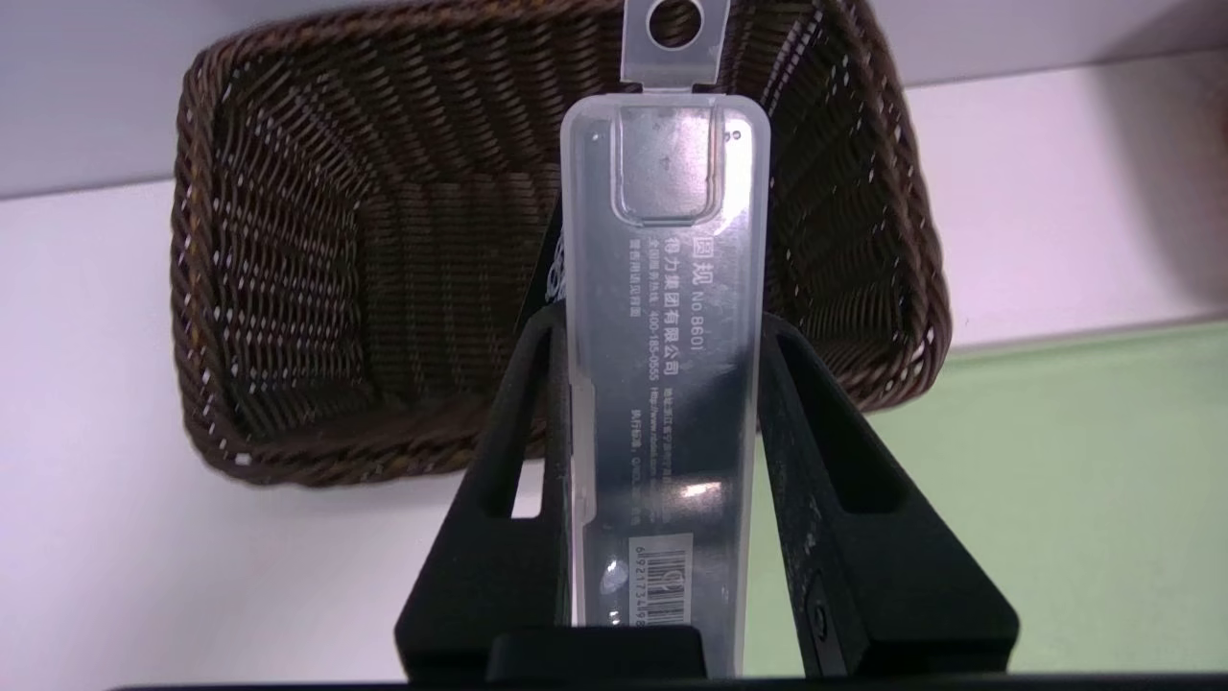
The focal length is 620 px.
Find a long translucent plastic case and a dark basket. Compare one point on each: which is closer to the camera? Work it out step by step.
Long translucent plastic case: pixel (663, 147), depth ~ 12.8 cm
Dark basket: pixel (372, 116), depth ~ 30.9 cm
Comparison: 12.8 < 30.9
Closer: long translucent plastic case
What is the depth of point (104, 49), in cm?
28.0
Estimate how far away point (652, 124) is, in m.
0.127
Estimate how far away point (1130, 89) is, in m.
0.366
